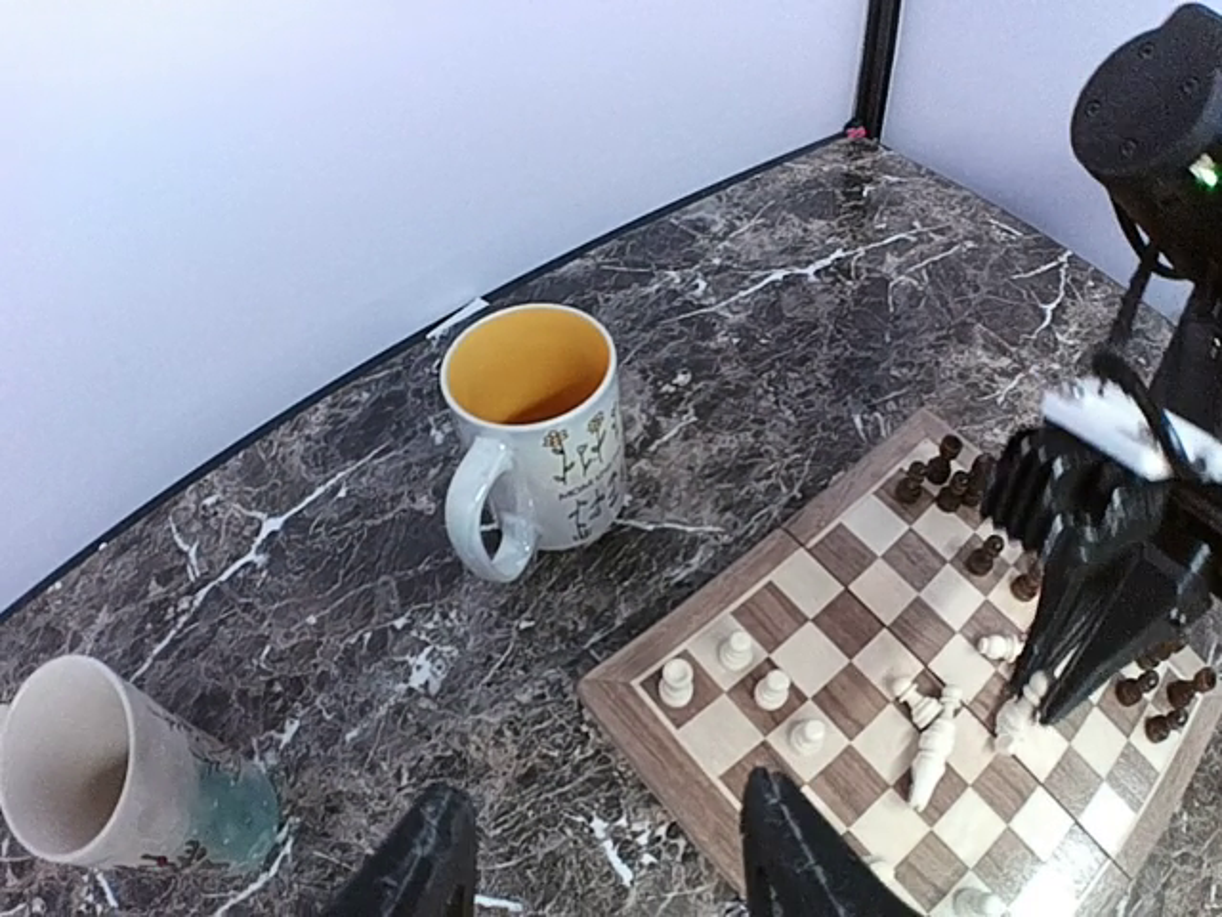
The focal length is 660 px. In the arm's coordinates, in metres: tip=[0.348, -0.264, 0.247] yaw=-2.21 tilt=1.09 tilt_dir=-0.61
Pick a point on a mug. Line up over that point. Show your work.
Mug: at (527, 373)
Going straight down, the gripper lands at: (639, 870)
Error right in the picture: about -0.051 m
Error up in the picture: about 0.248 m
Picture right, in the arm's axes = (cos(yaw), sin(yaw)) = (cos(-2.21), sin(-2.21)) = (-0.597, -0.803)
Picture up, in the arm's axes = (-sin(yaw), cos(yaw)) = (0.803, -0.597)
Move = error right * picture right + error up * picture up = -0.051 * (-0.597, -0.803) + 0.248 * (0.803, -0.597) = (0.230, -0.107) m
Target = tip + move = (0.348, -0.264) + (0.230, -0.107) = (0.578, -0.371) m
Distance to move = sqrt(0.230^2 + (-0.107)^2) = 0.254 m
Lined up before moving (within 0.02 m)? 0.254 >= 0.02, so no
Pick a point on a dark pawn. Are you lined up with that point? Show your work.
Dark pawn: at (909, 488)
Going straight down, the gripper lands at: (639, 870)
Error right in the picture: about 0.165 m
Error up in the picture: about 0.189 m
Picture right, in the arm's axes = (cos(yaw), sin(yaw)) = (cos(-2.21), sin(-2.21)) = (-0.597, -0.803)
Picture up, in the arm's axes = (-sin(yaw), cos(yaw)) = (0.803, -0.597)
Move = error right * picture right + error up * picture up = 0.165 * (-0.597, -0.803) + 0.189 * (0.803, -0.597) = (0.053, -0.245) m
Target = tip + move = (0.348, -0.264) + (0.053, -0.245) = (0.401, -0.509) m
Distance to move = sqrt(0.053^2 + (-0.245)^2) = 0.251 m
Lined up (within 0.02 m)? 0.251 >= 0.02, so no
